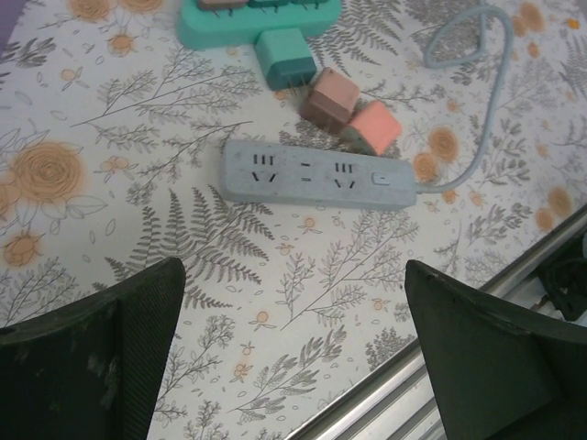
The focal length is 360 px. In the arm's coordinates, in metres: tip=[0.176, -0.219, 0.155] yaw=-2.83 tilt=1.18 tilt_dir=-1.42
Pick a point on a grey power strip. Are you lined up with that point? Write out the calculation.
Grey power strip: at (316, 174)
Going straight down, the gripper lands at: (227, 291)
Error right in the picture ~ 0.062 m
Error up in the picture ~ 0.094 m
Picture right, in the arm's axes = (cos(yaw), sin(yaw)) = (cos(-2.83), sin(-2.83)) = (-0.952, -0.307)
Picture up, in the arm's axes = (-sin(yaw), cos(yaw)) = (0.307, -0.952)
Move = error right * picture right + error up * picture up = 0.062 * (-0.952, -0.307) + 0.094 * (0.307, -0.952) = (-0.030, -0.109) m
Goal = tip + move = (0.176, -0.219) + (-0.030, -0.109) = (0.146, -0.328) m
Distance to move = sqrt((-0.030)**2 + (-0.109)**2) = 0.113 m
Lined up (within 0.02 m)? 0.113 >= 0.02, so no
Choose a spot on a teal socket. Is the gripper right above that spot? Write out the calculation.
Teal socket: at (257, 20)
Going straight down, the gripper lands at: (227, 291)
Error right in the picture ~ 0.005 m
Error up in the picture ~ 0.224 m
Picture right, in the arm's axes = (cos(yaw), sin(yaw)) = (cos(-2.83), sin(-2.83)) = (-0.952, -0.307)
Picture up, in the arm's axes = (-sin(yaw), cos(yaw)) = (0.307, -0.952)
Move = error right * picture right + error up * picture up = 0.005 * (-0.952, -0.307) + 0.224 * (0.307, -0.952) = (0.064, -0.215) m
Goal = tip + move = (0.176, -0.219) + (0.064, -0.215) = (0.240, -0.434) m
Distance to move = sqrt(0.064**2 + (-0.215)**2) = 0.224 m
Lined up (within 0.02 m)? 0.224 >= 0.02, so no
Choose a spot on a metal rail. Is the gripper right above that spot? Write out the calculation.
Metal rail: at (514, 284)
Going straight down, the gripper lands at: (227, 291)
Error right in the picture ~ 0.308 m
Error up in the picture ~ 0.017 m
Picture right, in the arm's axes = (cos(yaw), sin(yaw)) = (cos(-2.83), sin(-2.83)) = (-0.952, -0.307)
Picture up, in the arm's axes = (-sin(yaw), cos(yaw)) = (0.307, -0.952)
Move = error right * picture right + error up * picture up = 0.308 * (-0.952, -0.307) + 0.017 * (0.307, -0.952) = (-0.288, -0.111) m
Goal = tip + move = (0.176, -0.219) + (-0.288, -0.111) = (-0.112, -0.330) m
Distance to move = sqrt((-0.288)**2 + (-0.111)**2) = 0.309 m
Lined up (within 0.02 m)? 0.309 >= 0.02, so no
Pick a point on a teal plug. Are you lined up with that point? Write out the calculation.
Teal plug: at (284, 57)
Going straight down, the gripper lands at: (227, 291)
Error right in the picture ~ 0.032 m
Error up in the picture ~ 0.199 m
Picture right, in the arm's axes = (cos(yaw), sin(yaw)) = (cos(-2.83), sin(-2.83)) = (-0.952, -0.307)
Picture up, in the arm's axes = (-sin(yaw), cos(yaw)) = (0.307, -0.952)
Move = error right * picture right + error up * picture up = 0.032 * (-0.952, -0.307) + 0.199 * (0.307, -0.952) = (0.031, -0.199) m
Goal = tip + move = (0.176, -0.219) + (0.031, -0.199) = (0.207, -0.418) m
Distance to move = sqrt(0.031**2 + (-0.199)**2) = 0.201 m
Lined up (within 0.02 m)? 0.201 >= 0.02, so no
